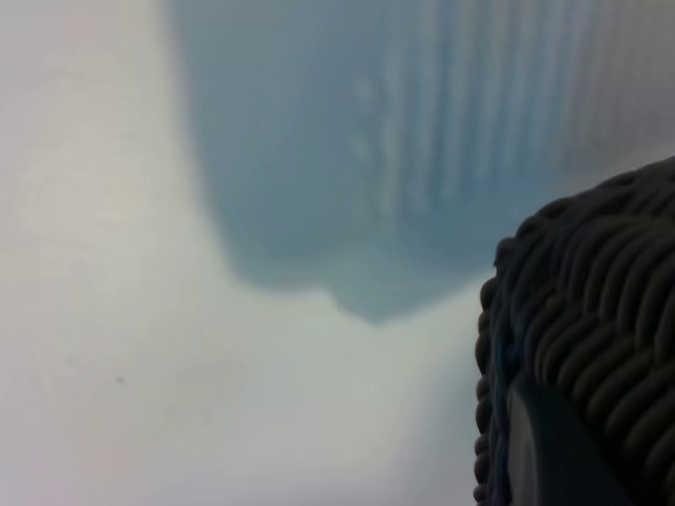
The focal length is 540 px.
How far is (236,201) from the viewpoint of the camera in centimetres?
16.5

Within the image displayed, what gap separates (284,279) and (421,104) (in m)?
0.072

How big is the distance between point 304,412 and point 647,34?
0.178 m

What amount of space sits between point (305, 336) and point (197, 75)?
0.322 ft

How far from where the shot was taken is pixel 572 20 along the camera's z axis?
162 mm

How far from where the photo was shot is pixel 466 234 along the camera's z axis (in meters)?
0.198

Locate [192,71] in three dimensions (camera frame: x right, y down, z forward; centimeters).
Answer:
(-3.9, -4.4, 14.2)

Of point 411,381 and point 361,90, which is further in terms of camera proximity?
point 411,381

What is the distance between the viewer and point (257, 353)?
0.644 ft

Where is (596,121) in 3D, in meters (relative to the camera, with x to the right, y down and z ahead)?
(0.084, -0.039, 0.184)

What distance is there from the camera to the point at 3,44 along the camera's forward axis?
0.420 ft

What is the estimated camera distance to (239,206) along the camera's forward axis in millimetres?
166

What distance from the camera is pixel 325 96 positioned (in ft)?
0.502

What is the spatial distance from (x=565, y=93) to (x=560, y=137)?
15mm

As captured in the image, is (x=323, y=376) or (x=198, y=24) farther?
(x=323, y=376)

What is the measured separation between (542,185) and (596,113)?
2.9 centimetres

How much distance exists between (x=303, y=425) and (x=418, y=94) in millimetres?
138

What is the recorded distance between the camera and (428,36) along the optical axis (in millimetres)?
150

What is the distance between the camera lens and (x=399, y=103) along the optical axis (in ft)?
0.526

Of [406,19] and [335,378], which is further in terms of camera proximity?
[335,378]

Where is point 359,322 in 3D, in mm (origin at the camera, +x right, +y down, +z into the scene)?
(6, 31, 202)
